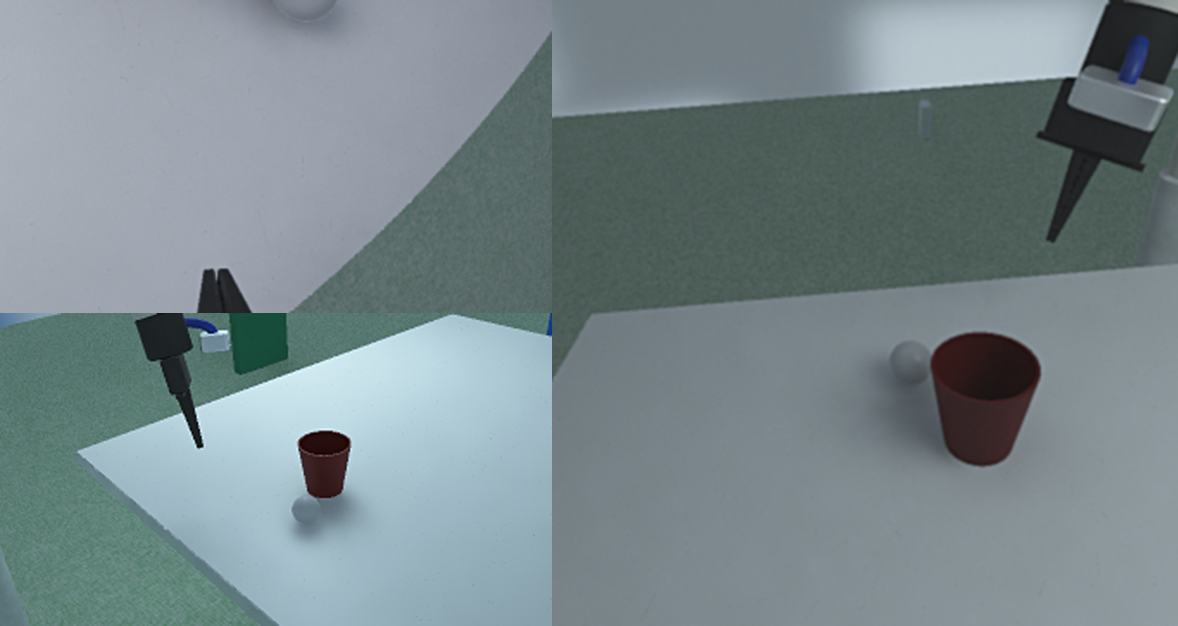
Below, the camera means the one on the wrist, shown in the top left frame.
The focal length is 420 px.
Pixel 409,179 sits 302 mm from the camera.
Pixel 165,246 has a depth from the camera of 228 mm.
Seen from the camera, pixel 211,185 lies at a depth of 240 mm.
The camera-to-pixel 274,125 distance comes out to 258 mm.
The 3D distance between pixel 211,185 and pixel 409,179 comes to 151 mm.
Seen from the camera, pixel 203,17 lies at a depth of 242 mm.
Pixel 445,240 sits 1421 mm from the camera.
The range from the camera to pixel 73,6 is 210 mm.
